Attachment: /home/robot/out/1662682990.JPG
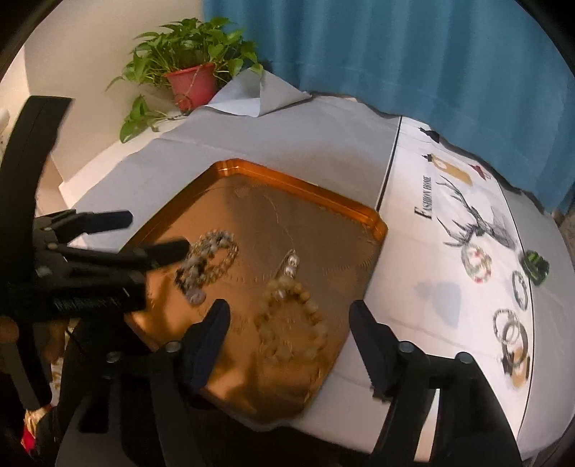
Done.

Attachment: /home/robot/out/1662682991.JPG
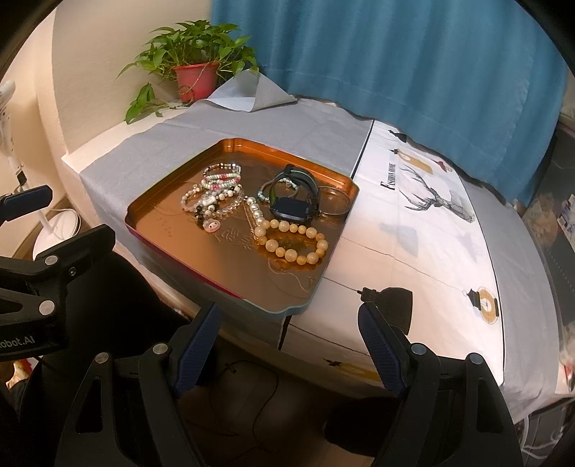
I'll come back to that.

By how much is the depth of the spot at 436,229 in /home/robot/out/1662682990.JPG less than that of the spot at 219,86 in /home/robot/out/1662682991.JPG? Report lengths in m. 0.302 metres.
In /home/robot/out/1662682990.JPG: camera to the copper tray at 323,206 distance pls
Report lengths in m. Approximately 0.274 metres.
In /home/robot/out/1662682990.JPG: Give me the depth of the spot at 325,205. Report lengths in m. Approximately 0.275 metres.
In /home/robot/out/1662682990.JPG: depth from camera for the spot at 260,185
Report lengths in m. Approximately 0.300 metres.
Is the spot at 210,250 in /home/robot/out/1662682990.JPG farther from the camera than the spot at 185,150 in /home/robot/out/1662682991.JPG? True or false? False.
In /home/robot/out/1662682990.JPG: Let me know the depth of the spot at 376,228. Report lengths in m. Approximately 0.246 metres.
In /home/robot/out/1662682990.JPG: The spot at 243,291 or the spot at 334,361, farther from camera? The spot at 243,291.
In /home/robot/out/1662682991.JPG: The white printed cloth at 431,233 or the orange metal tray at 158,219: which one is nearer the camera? The orange metal tray.
